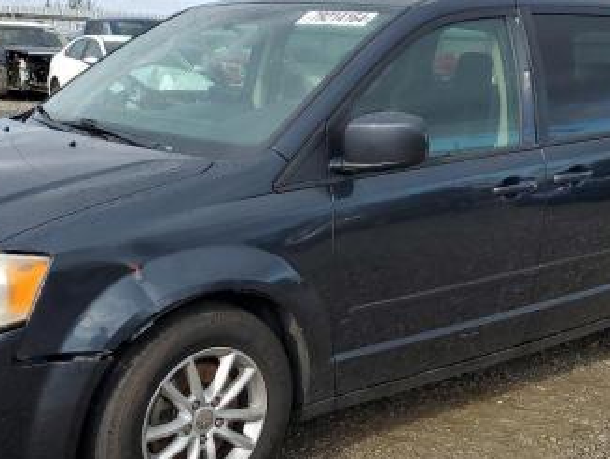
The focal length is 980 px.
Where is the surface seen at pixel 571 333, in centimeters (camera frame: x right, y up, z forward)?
(122, -48, 451)

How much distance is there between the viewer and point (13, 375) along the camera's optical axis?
2761 mm

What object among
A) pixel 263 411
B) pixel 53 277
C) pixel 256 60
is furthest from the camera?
pixel 256 60

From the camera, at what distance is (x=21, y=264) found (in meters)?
2.78

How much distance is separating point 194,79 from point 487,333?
159 cm

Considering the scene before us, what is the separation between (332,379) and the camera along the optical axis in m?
3.53

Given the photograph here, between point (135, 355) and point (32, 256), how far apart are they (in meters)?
0.44

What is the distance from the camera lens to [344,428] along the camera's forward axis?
13.2ft

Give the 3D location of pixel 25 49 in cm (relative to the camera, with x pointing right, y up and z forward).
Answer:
(-550, 354, 1911)

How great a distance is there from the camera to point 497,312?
4.05m

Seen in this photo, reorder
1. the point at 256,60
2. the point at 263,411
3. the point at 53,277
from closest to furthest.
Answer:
the point at 53,277 → the point at 263,411 → the point at 256,60

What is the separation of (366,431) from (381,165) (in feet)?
4.02

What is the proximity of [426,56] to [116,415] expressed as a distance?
1.83 meters

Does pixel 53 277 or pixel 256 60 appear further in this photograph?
pixel 256 60

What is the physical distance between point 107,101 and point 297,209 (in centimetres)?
125

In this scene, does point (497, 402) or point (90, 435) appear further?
point (497, 402)

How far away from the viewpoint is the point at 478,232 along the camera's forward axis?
3.86 meters

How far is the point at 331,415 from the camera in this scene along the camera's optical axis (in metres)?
4.16

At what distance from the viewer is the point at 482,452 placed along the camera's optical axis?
3.88 metres

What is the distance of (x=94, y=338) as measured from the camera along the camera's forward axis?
2850mm

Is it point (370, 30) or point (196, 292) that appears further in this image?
point (370, 30)

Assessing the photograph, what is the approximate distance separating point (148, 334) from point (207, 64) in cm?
146

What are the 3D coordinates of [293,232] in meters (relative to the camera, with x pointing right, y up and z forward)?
(-0.04, -0.01, 3.27)
